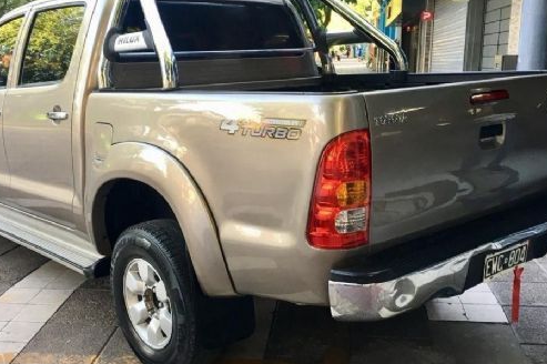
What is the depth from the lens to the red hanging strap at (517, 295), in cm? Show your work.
Edge pixels: (518, 266), (513, 323)
Actual size across the line of sight ≈ 32.5 cm
Size in the image = √((518 − 513)² + (323 − 266)²) = 57 px
Focal length ≈ 650 px
Depth = focal length × actual size / size in the image = 650 × 32.5 / 57 = 370.6 cm
